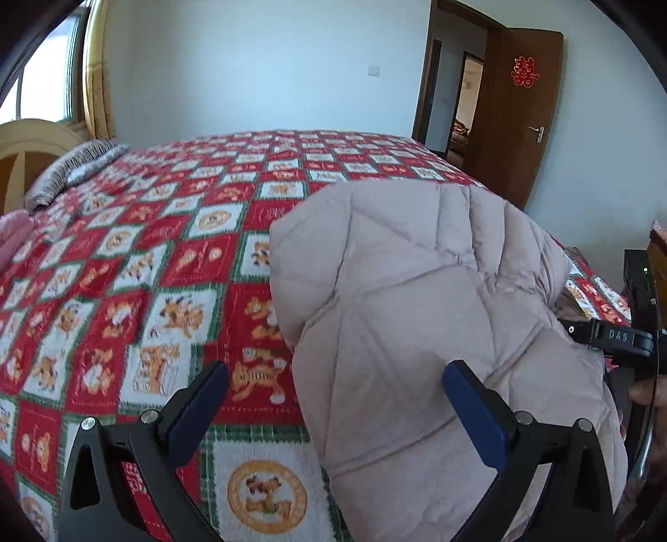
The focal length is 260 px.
Can you tell how far the point at (341, 72) is from the camera? Give it in feet.
4.8
What's the depth to the point at (504, 146)? Give it in feet.
5.6
In terms of depth, which comes first from the camera: the point at (232, 487) or the point at (494, 190)?
point at (232, 487)
The point at (235, 299) — depth? Give it in feet.
0.8
How far away does the point at (279, 105) sit from the point where this was shot? Give it in feet.
5.2
Distance of the point at (500, 164) from camera < 4 feet?
no
